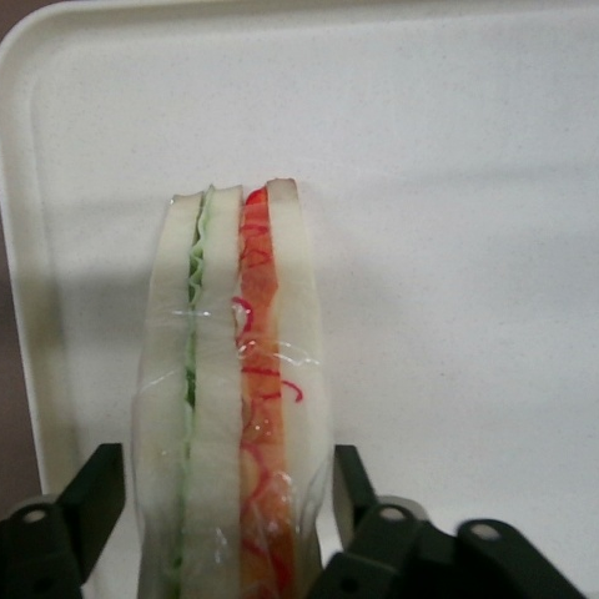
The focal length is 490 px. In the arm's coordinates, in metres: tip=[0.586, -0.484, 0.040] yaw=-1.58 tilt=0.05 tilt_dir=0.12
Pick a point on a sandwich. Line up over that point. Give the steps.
Sandwich: pixel (235, 399)
Where the gripper would land: (230, 460)
Offset right in the image ≈ 0.004 m
Offset up in the image ≈ 0.031 m
Image right, in the arm's axes = (cos(yaw), sin(yaw)) = (cos(-1.58), sin(-1.58)) = (-0.009, -1.000)
Image up, in the arm's axes = (-sin(yaw), cos(yaw)) = (1.000, -0.009)
Move = offset right × image right + offset up × image up = 0.004 × (-0.009, -1.000) + 0.031 × (1.000, -0.009) = (0.031, -0.004) m
New position = tip + move = (0.586, -0.484) + (0.031, -0.004) = (0.617, -0.488) m
Distance to move = √(0.031² + (-0.004)²) = 0.031 m
Lined up to begin with (within 0.02 m)? 0.031 ≥ 0.02, so no
